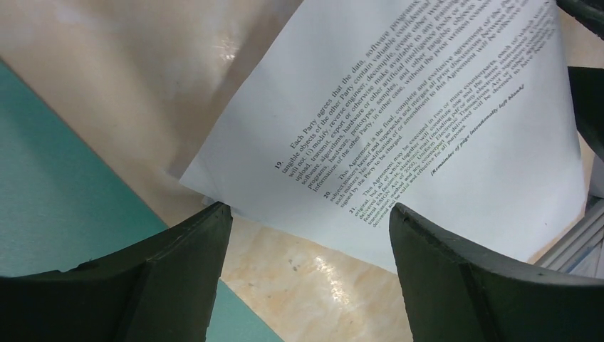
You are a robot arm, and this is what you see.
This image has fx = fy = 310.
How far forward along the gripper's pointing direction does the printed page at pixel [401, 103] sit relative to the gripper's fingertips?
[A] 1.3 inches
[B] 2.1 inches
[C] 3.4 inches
B
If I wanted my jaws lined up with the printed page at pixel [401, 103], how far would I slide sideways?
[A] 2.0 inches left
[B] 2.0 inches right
B
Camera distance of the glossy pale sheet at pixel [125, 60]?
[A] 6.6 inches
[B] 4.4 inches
B
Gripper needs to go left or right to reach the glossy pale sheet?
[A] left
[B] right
A
